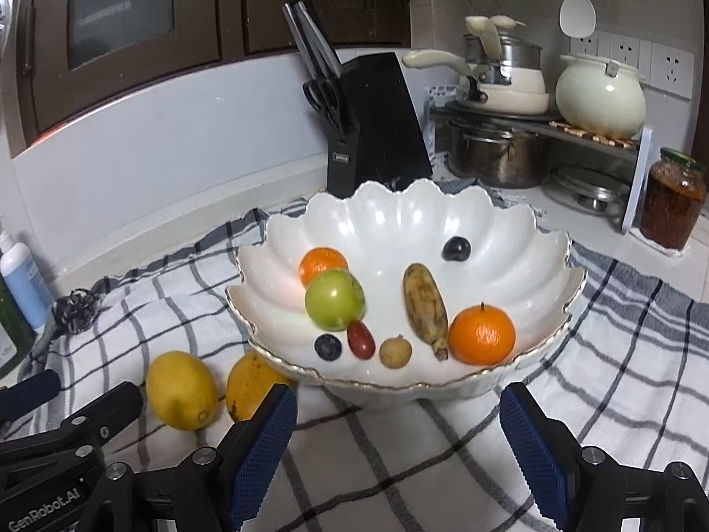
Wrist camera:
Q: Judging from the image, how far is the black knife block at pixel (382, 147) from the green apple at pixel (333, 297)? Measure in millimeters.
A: 318
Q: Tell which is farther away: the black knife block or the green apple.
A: black knife block
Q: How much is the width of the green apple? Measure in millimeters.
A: 46
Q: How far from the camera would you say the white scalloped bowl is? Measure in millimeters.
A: 309
